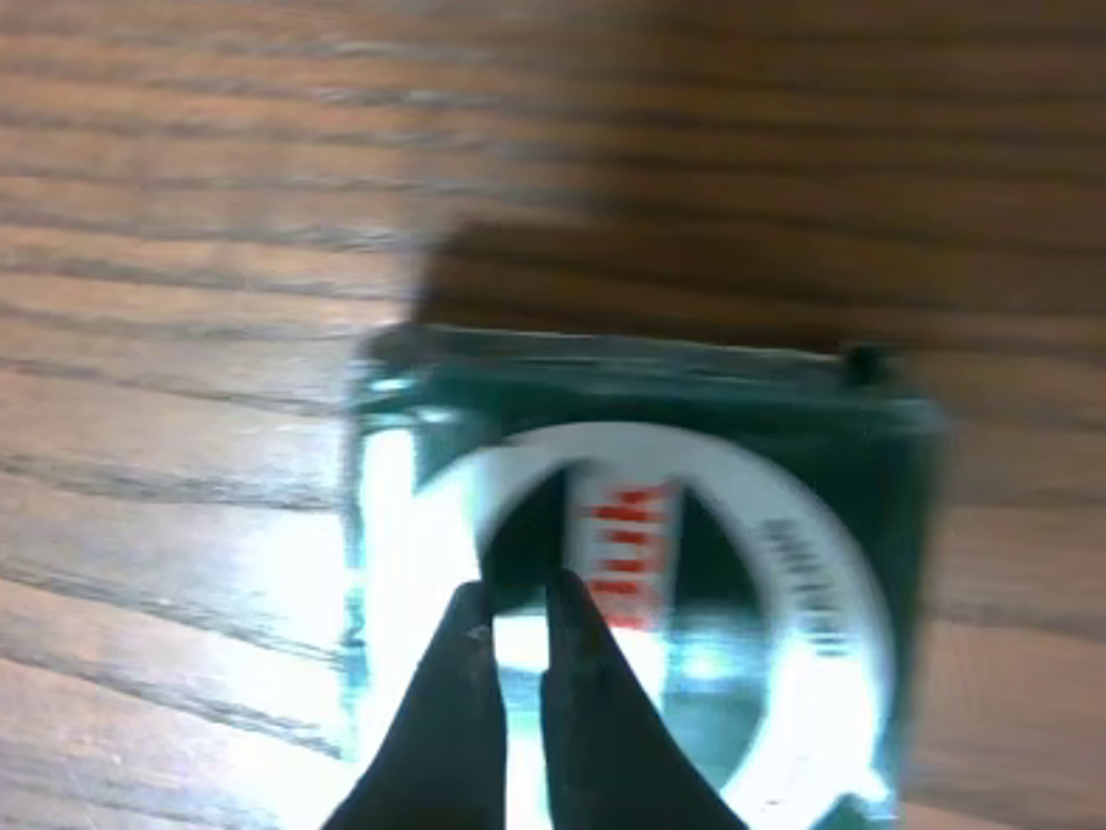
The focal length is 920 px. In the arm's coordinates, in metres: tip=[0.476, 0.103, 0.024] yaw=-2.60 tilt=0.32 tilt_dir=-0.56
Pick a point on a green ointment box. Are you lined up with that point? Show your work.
Green ointment box: at (704, 474)
Going straight down, the gripper lands at: (525, 543)
Gap right in the image ≈ 0.022 m
Gap up in the image ≈ 0.018 m
Image right, in the arm's axes = (cos(yaw), sin(yaw)) = (cos(-2.60), sin(-2.60)) = (-0.857, -0.516)
Image up, in the arm's axes = (-sin(yaw), cos(yaw)) = (0.516, -0.857)
Move = gap right * image right + gap up * image up = 0.022 * (-0.857, -0.516) + 0.018 * (0.516, -0.857) = (-0.010, -0.027) m
Goal = tip + move = (0.476, 0.103) + (-0.010, -0.027) = (0.466, 0.076) m
Length of the move = sqrt((-0.010)^2 + (-0.027)^2) = 0.029 m
Lined up (within 0.02 m)? 0.029 >= 0.02, so no
